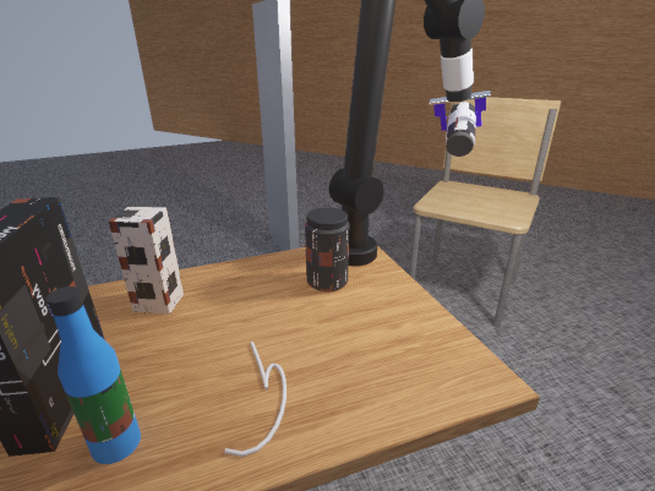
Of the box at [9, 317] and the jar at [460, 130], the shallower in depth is the box.
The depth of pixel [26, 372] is 45.7 centimeters.
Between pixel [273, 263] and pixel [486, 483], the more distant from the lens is pixel [486, 483].
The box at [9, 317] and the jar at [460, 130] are 92.1 centimeters apart.
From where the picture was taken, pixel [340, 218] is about 77.5 centimeters away.
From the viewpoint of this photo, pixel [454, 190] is 189.3 centimeters away.
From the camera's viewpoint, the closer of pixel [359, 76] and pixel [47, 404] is pixel [47, 404].
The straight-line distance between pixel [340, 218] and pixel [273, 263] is 23.3 centimeters.
